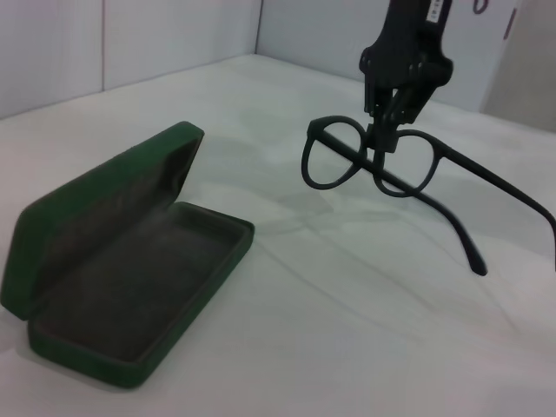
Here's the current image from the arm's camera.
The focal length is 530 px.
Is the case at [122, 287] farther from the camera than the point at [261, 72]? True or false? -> False.
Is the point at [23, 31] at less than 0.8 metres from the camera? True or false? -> True.
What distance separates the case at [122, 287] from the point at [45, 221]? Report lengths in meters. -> 0.089 metres.
